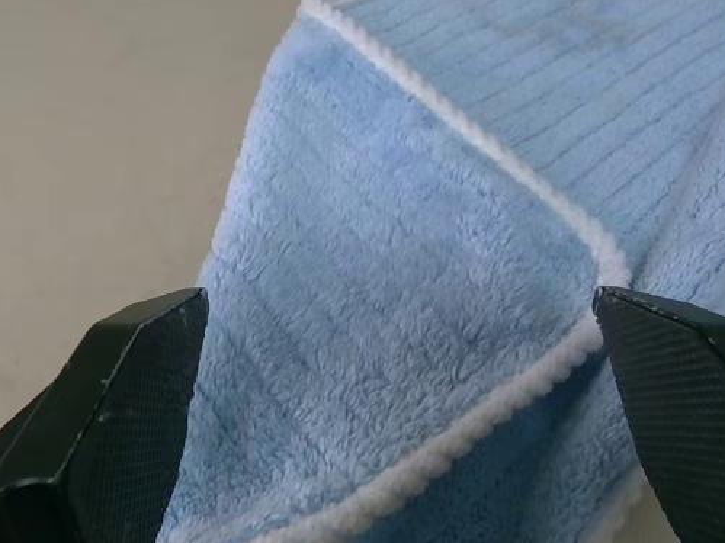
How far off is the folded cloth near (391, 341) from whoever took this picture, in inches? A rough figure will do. 5 inches
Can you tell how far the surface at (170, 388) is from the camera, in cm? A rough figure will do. 8 centimetres
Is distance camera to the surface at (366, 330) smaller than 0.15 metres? yes
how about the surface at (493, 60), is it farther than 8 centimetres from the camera yes
